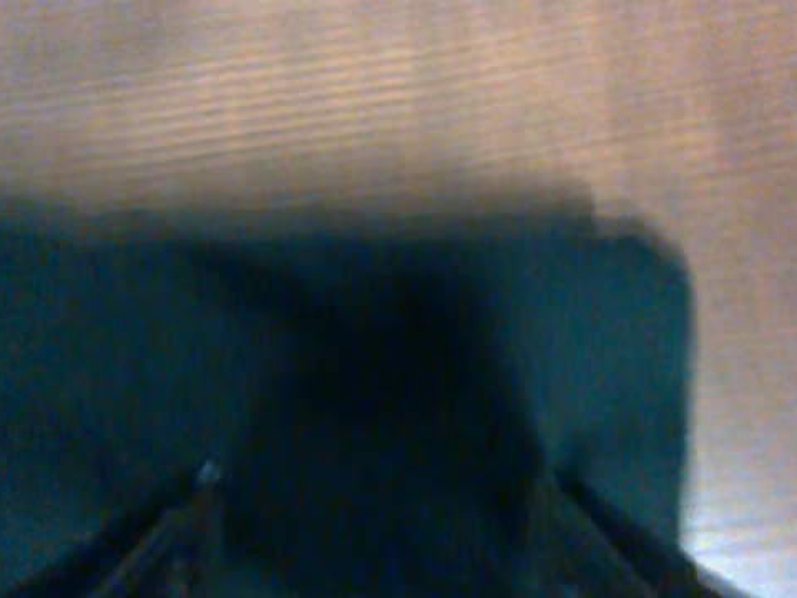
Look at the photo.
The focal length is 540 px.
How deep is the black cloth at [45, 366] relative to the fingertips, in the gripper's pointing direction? 13 millimeters
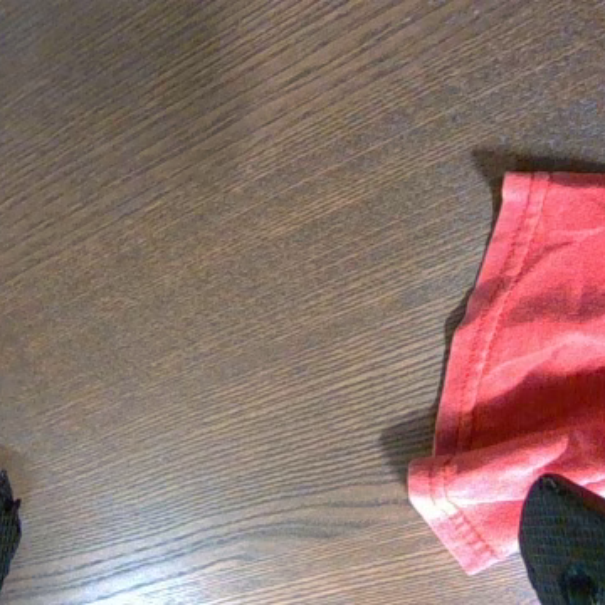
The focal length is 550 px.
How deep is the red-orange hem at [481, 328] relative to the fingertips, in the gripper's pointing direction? 114 millimeters
